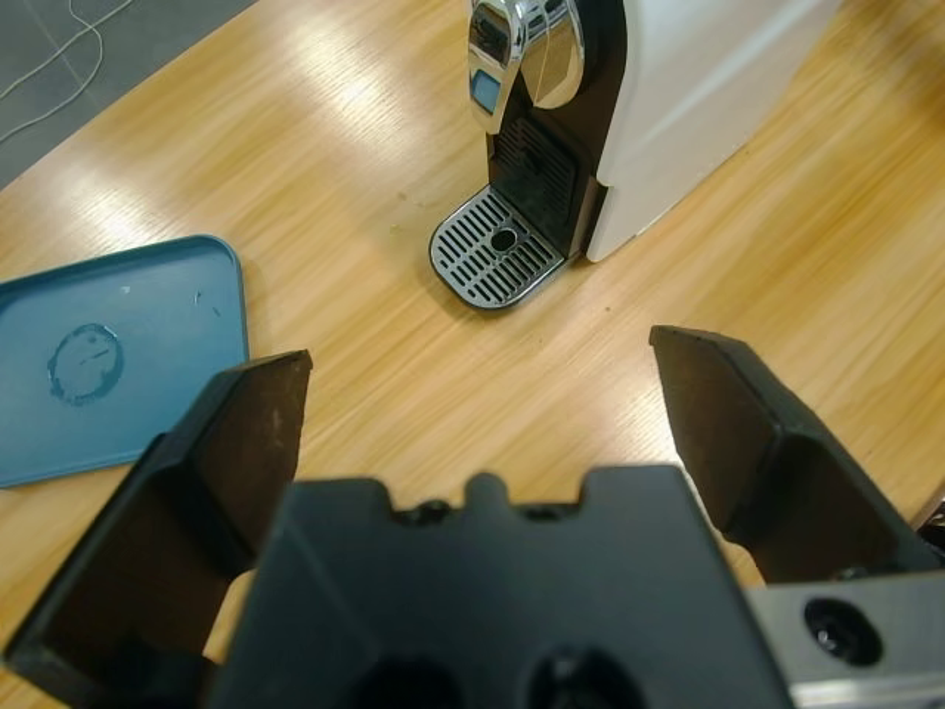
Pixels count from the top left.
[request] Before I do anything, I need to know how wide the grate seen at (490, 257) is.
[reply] I'd say 0.083 m.
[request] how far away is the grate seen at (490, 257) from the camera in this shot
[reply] Roughly 0.316 m.
